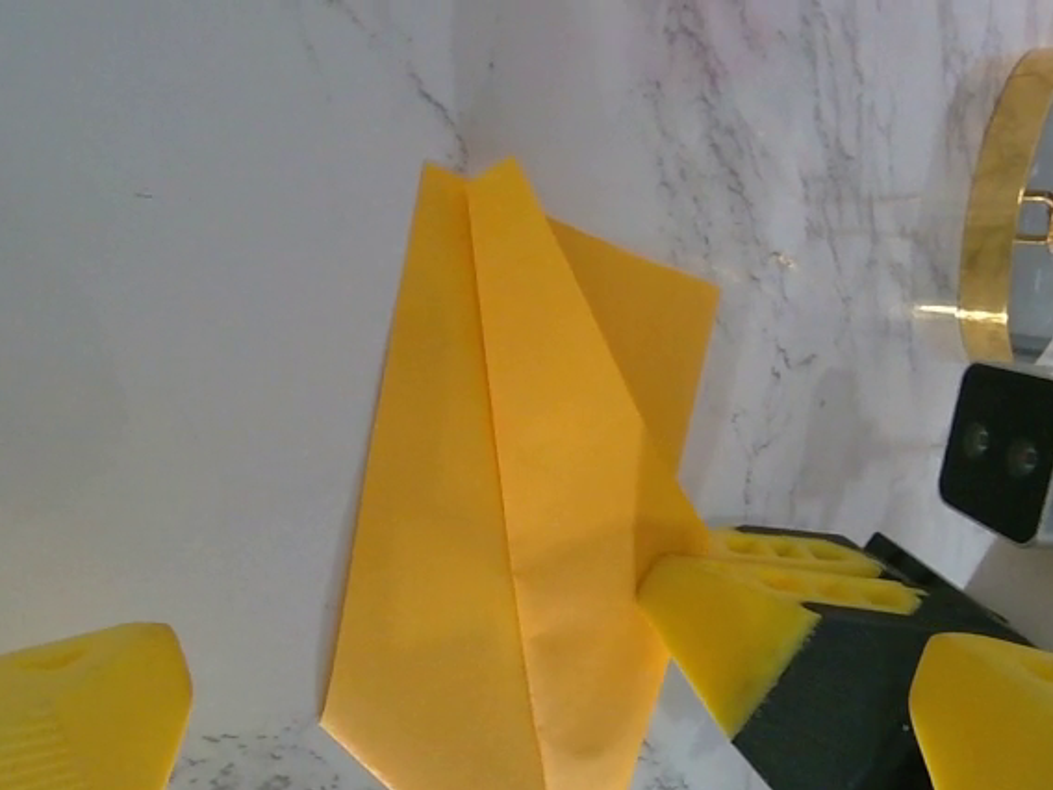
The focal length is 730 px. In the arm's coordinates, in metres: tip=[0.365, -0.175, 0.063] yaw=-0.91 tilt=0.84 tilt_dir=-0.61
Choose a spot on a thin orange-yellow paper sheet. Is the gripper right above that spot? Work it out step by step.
Thin orange-yellow paper sheet: pixel (497, 668)
Going straight down, the gripper lands at: (339, 548)
Error right in the image: about 0.037 m
Error up in the image: about -0.042 m
Image right, in the arm's axes = (cos(yaw), sin(yaw)) = (cos(-0.91), sin(-0.91)) = (0.614, -0.790)
Image up, in the arm's axes = (-sin(yaw), cos(yaw)) = (0.790, 0.614)
Move = error right * image right + error up * image up = 0.037 * (0.614, -0.790) + (-0.042) * (0.790, 0.614) = (-0.010, -0.055) m
Goal = tip + move = (0.365, -0.175) + (-0.010, -0.055) = (0.355, -0.230) m
Distance to move = sqrt((-0.010)^2 + (-0.055)^2) = 0.056 m
Lined up (within 0.02 m)? 0.056 >= 0.02, so no
